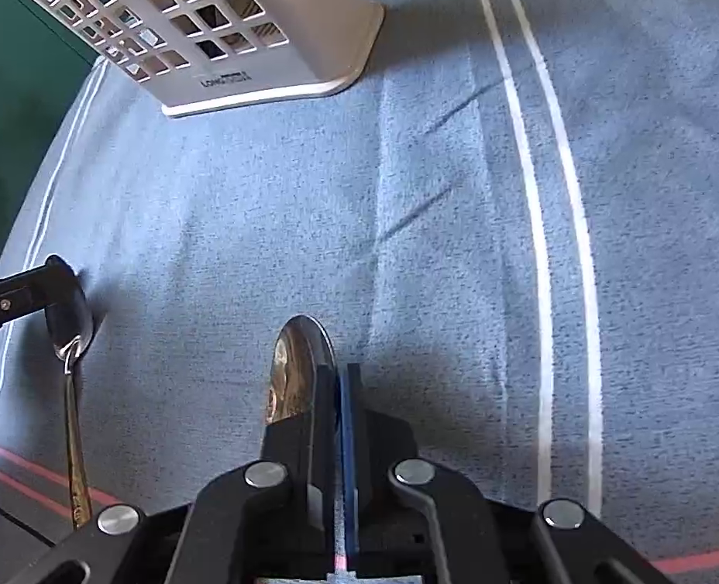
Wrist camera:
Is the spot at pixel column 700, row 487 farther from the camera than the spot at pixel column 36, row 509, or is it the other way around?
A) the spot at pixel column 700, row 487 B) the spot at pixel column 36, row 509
B
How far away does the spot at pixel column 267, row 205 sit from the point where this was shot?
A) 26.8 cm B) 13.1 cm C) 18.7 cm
C
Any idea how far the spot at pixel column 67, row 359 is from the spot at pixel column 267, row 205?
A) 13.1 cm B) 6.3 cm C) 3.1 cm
A
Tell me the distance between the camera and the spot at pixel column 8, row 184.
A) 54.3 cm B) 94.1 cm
A
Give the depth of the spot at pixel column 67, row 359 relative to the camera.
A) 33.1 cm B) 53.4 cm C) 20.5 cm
C
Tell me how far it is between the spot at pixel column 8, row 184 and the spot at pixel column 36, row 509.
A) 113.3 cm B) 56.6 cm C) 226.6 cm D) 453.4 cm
B
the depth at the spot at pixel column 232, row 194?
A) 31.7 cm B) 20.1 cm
B
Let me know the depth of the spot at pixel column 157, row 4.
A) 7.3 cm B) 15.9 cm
B
